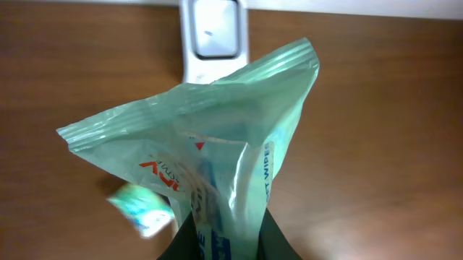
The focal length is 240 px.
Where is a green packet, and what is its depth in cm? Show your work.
Location: (142, 206)
Edge pixels: (123, 186), (161, 228)
Size in pixels = sqrt((161 - 123)^2 + (228 - 186)^2) = 57 px
Physical size ≈ 7.5 cm
Depth = focal length * physical size / size in pixels = 240 * 7.5 / 57 = 31.6 cm
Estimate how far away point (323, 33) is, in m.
0.479
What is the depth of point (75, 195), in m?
0.316
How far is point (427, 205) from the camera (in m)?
0.519
